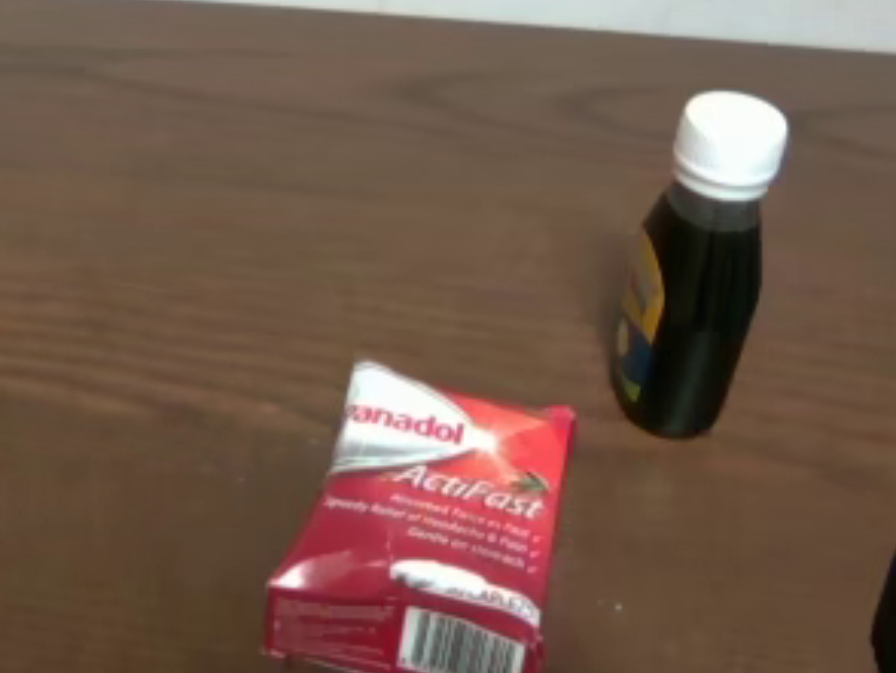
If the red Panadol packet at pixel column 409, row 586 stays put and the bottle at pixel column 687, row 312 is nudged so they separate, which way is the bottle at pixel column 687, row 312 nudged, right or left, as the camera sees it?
right
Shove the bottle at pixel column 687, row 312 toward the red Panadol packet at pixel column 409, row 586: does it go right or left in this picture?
left
